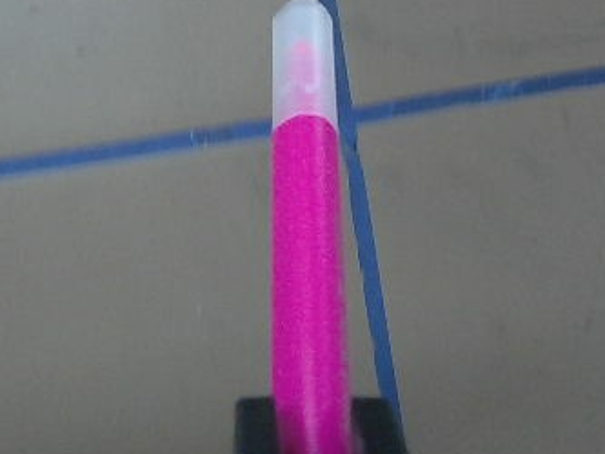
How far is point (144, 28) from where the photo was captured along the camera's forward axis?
45.7 cm

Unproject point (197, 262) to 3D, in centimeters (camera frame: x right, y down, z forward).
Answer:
(-5.8, 1.9, 46.6)

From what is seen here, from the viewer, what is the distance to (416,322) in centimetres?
47.6

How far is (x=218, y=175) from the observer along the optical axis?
46.4 centimetres

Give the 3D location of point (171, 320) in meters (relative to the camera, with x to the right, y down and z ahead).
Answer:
(-0.072, 0.051, 0.468)

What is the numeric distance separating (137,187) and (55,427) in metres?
0.138

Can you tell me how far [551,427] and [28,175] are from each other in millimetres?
319

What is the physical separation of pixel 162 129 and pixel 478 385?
0.223 meters

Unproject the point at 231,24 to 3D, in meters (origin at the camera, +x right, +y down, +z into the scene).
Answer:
(-0.039, -0.112, 0.460)

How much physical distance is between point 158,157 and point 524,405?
0.795ft

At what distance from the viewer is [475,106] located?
1.544 ft

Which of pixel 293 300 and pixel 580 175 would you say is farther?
pixel 580 175

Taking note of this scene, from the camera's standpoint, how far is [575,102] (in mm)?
474

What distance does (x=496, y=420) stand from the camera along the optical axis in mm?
482

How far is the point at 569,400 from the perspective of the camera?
48.3cm

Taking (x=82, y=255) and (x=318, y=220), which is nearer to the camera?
(x=318, y=220)

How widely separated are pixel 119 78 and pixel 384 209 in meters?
0.164

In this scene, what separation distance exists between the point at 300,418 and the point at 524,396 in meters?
0.354

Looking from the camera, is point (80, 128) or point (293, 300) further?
point (80, 128)

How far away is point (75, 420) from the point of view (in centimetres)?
46.8

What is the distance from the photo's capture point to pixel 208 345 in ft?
1.541
